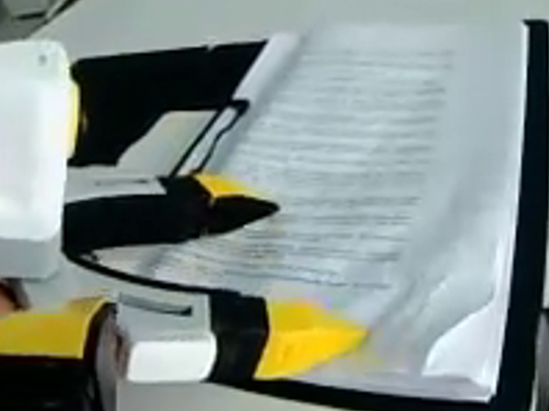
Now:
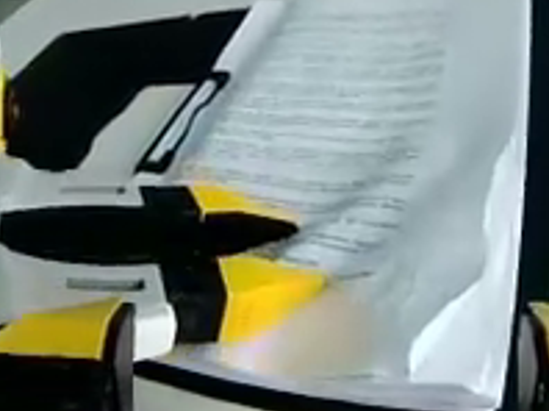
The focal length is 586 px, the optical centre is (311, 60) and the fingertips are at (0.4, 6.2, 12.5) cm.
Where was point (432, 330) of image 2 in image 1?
[443, 338]
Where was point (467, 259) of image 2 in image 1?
[471, 273]
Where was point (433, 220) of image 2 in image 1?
[441, 237]
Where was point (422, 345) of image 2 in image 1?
[435, 350]
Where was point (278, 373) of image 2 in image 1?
[303, 369]
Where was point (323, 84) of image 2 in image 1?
[335, 114]
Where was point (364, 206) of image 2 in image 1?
[376, 224]
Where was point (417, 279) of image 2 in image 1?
[428, 291]
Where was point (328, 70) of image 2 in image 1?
[340, 101]
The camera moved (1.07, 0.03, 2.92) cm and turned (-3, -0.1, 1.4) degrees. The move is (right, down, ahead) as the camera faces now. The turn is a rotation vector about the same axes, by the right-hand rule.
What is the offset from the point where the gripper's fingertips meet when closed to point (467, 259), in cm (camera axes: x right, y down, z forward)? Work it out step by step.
Same point in image 1: (471, 273)
Lens distortion: too large to triangulate
Estimated depth ≈ 20.7 cm
Right of the camera ≈ 5.9 cm
Down from the camera ≈ 7.5 cm
Offset = (right, down, depth) - fingertips = (5.9, 7.5, 20.7) - (0.4, 6.2, 12.5) = (5.5, 1.3, 8.2) cm
Between the fingers? no
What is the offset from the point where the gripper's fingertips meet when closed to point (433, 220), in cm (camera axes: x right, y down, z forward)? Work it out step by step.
Same point in image 1: (441, 237)
Lens distortion: too large to triangulate
Estimated depth ≈ 23.1 cm
Right of the camera ≈ 5.0 cm
Down from the camera ≈ 6.6 cm
Offset = (right, down, depth) - fingertips = (5.0, 6.6, 23.1) - (0.4, 6.2, 12.5) = (4.6, 0.4, 10.6) cm
Between the fingers? no
